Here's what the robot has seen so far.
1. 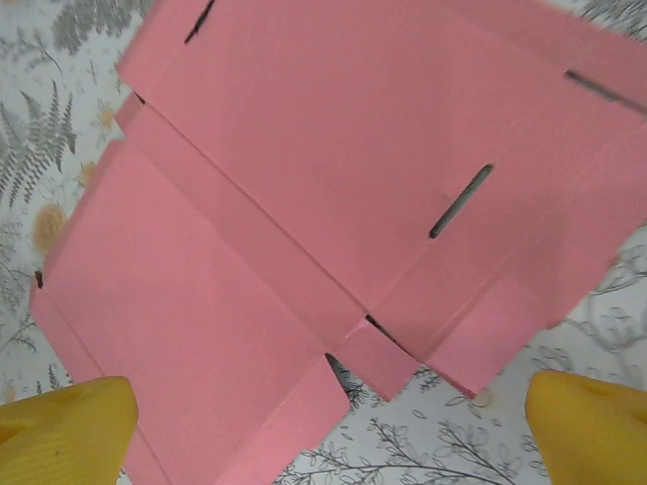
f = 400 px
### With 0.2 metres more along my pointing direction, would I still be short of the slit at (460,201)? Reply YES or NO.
NO

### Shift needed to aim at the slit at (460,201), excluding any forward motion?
Right 0.060 metres / up 0.013 metres

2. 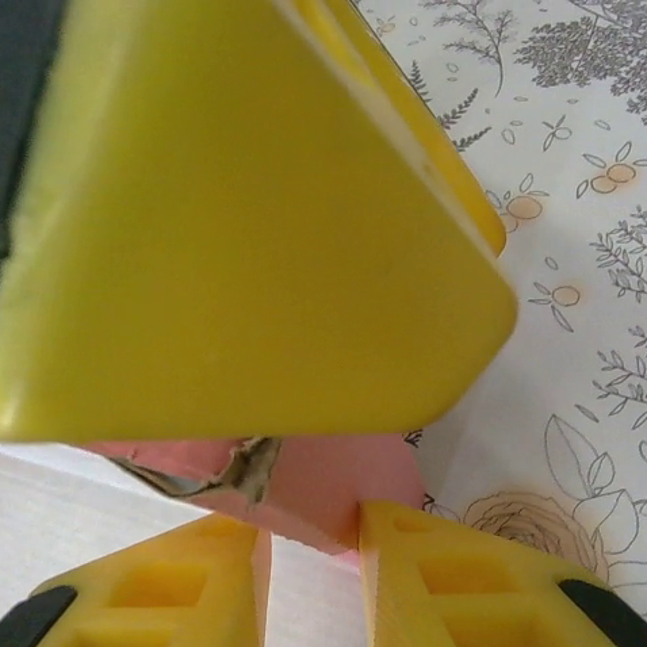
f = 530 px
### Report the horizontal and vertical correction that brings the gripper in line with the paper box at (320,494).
Right 0.001 metres / up 0.011 metres

